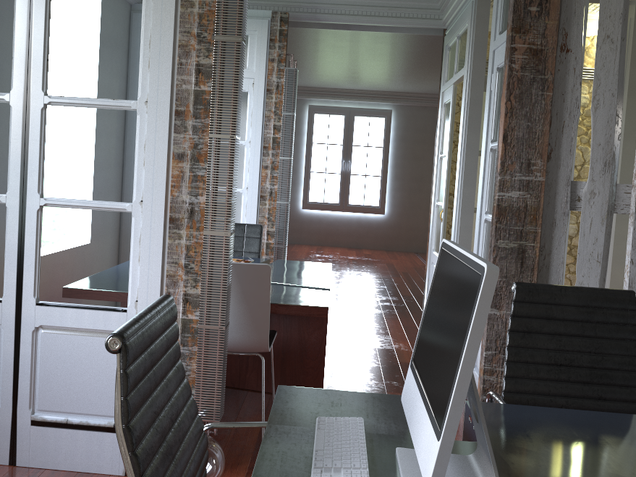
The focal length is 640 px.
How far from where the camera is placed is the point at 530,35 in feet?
8.05

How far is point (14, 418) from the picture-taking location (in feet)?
9.16

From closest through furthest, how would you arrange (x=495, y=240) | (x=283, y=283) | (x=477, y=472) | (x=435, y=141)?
(x=477, y=472), (x=495, y=240), (x=283, y=283), (x=435, y=141)

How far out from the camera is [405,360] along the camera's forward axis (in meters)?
4.91

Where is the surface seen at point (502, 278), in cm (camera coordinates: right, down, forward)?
(72, 16, 255)

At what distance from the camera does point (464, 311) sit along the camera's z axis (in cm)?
120

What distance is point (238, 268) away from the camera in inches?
119

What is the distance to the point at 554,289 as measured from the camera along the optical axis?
2.26m

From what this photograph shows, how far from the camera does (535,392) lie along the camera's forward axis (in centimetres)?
221

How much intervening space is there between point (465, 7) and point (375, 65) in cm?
437

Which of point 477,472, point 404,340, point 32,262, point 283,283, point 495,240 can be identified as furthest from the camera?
point 404,340

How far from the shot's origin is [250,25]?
5.62 m

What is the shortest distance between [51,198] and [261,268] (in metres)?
0.98

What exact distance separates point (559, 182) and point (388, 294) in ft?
17.0

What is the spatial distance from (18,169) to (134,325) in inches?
67.0

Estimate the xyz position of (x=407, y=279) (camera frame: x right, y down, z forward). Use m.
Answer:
(1.24, 0.56, 8.94)

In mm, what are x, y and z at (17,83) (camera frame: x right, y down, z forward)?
(-1269, -654, 2652)

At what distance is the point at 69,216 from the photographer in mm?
2714

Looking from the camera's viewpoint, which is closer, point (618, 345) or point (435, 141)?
point (618, 345)

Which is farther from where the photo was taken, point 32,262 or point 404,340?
point 404,340

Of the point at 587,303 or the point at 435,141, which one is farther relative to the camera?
the point at 435,141

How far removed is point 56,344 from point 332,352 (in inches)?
102

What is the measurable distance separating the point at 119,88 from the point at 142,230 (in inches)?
23.9
